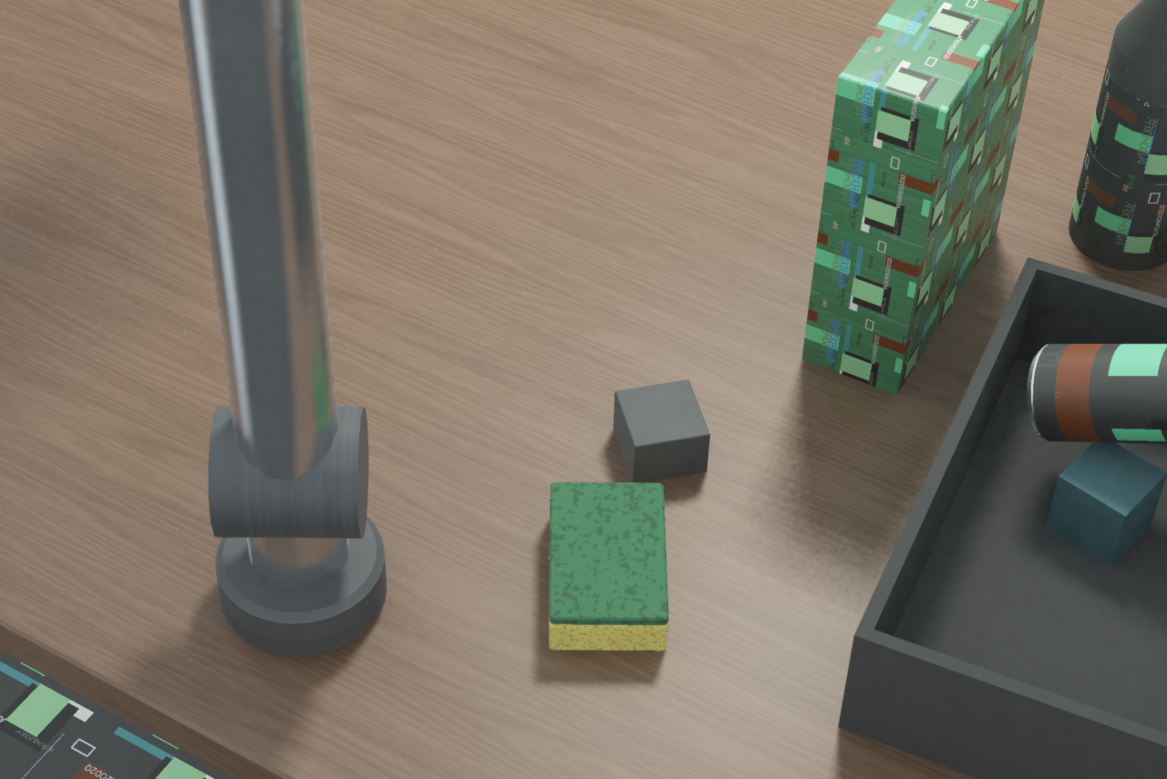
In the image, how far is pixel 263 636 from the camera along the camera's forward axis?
3.687 feet

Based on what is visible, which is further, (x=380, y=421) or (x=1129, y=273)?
(x=1129, y=273)

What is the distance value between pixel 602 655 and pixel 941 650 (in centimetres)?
17.7

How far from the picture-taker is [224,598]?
1130mm

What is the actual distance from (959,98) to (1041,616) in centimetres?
27.6

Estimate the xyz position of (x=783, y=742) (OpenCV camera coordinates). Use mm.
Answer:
(101, 177, 1105)

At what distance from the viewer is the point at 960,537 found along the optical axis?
119.8 cm

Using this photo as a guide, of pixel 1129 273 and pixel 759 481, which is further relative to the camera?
pixel 1129 273

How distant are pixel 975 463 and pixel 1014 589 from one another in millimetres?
91

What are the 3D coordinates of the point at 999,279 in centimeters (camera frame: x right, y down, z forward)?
(25.6, -6.7, 134.8)

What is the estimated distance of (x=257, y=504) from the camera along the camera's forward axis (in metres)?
1.066

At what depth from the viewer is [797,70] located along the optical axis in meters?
1.491

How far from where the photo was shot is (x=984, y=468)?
4.048 feet

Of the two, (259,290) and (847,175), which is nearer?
(259,290)

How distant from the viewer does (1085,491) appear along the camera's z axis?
1.167 meters

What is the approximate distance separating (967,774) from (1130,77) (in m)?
0.428

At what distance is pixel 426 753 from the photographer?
109.5 cm
